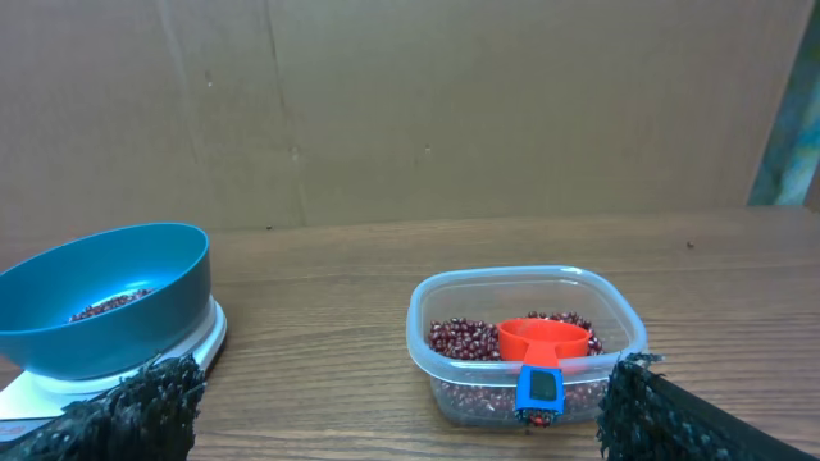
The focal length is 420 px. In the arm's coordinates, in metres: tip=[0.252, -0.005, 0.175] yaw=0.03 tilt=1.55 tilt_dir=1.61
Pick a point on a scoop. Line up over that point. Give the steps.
Scoop: at (533, 345)
Where the gripper would land: below the picture
Offset right in the picture ~ 0.074 m
Offset up in the picture ~ 0.140 m
Picture right, in the arm's axes = (cos(yaw), sin(yaw)) = (cos(0.03), sin(0.03)) = (1.000, 0.030)
Picture up, in the arm's axes = (-sin(yaw), cos(yaw)) = (-0.030, 1.000)
Move = offset right * picture right + offset up * picture up = 0.074 * (1.000, 0.030) + 0.140 * (-0.030, 1.000) = (0.070, 0.142) m
Target = tip + move = (0.252, -0.005) + (0.070, 0.142) = (0.322, 0.137) m
Length of the move = sqrt(0.070**2 + 0.142**2) = 0.158 m
Lined up before moving (within 0.02 m)? 0.158 >= 0.02, so no
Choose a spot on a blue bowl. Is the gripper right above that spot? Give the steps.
Blue bowl: at (126, 260)
Where the gripper would land: below the picture
Offset right in the picture ~ -0.292 m
Offset up in the picture ~ 0.286 m
Picture right, in the arm's axes = (cos(yaw), sin(yaw)) = (cos(0.03), sin(0.03)) = (1.000, 0.030)
Picture up, in the arm's axes = (-sin(yaw), cos(yaw)) = (-0.030, 1.000)
Move = offset right * picture right + offset up * picture up = -0.292 * (1.000, 0.030) + 0.286 * (-0.030, 1.000) = (-0.301, 0.277) m
Target = tip + move = (0.252, -0.005) + (-0.301, 0.277) = (-0.049, 0.272) m
Length of the move = sqrt((-0.301)**2 + 0.277**2) = 0.409 m
Lined up (within 0.02 m)? 0.409 >= 0.02, so no
